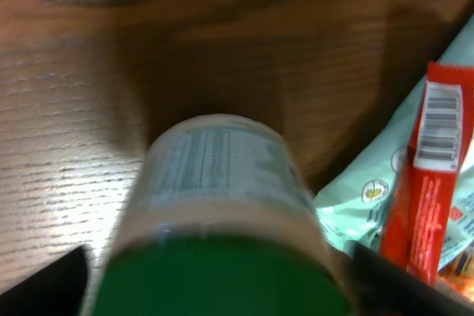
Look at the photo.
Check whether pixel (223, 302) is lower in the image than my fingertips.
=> Yes.
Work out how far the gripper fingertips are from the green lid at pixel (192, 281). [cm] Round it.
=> 4 cm away.
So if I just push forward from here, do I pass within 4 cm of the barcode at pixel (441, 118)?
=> No.
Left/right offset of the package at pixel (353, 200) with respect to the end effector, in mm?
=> Should be 64 mm right.
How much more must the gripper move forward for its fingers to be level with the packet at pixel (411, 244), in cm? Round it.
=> Still 3 cm.
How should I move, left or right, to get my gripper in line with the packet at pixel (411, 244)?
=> From what I can see, right.
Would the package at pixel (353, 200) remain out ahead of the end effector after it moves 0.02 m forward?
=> Yes.
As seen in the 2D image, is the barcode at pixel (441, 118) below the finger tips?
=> No.
